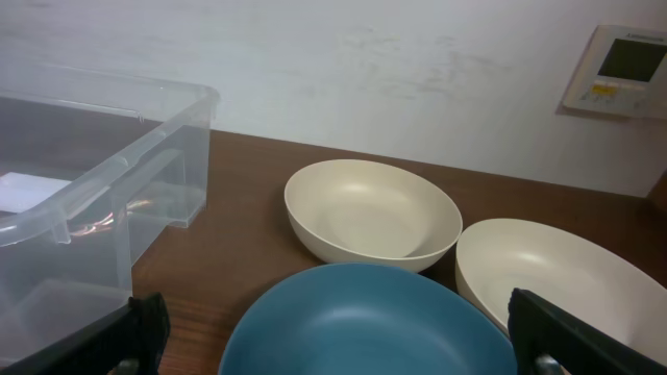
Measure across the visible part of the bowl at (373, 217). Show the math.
Actual span ≈ 18.9 cm
Edge pixels: (287, 205), (462, 224)
Span in the image = sqrt((462 - 287)^2 + (224 - 205)^2) = 176 px
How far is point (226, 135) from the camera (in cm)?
60.0
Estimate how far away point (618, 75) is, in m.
0.515
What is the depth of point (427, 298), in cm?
28.3
